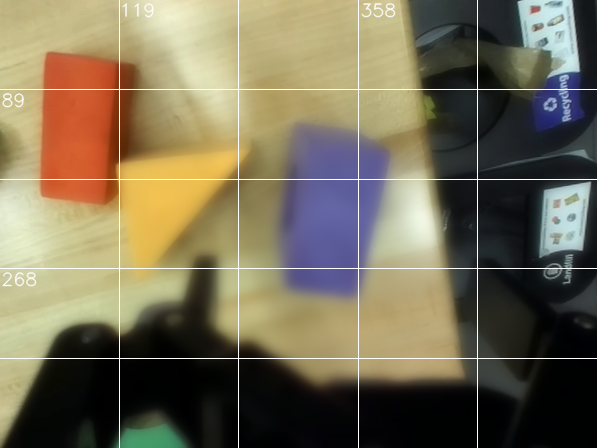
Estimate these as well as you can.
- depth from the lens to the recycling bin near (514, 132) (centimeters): 79
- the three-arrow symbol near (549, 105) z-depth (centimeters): 77
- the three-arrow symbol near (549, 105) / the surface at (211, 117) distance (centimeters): 68
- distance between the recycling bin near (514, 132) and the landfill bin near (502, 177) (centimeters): 8
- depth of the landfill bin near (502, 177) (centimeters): 81
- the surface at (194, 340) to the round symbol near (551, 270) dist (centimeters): 90
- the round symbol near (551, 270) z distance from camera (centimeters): 87
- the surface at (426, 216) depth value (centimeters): 31
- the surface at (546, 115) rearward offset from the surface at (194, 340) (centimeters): 67
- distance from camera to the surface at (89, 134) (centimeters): 23
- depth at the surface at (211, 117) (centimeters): 28
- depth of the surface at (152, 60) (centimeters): 26
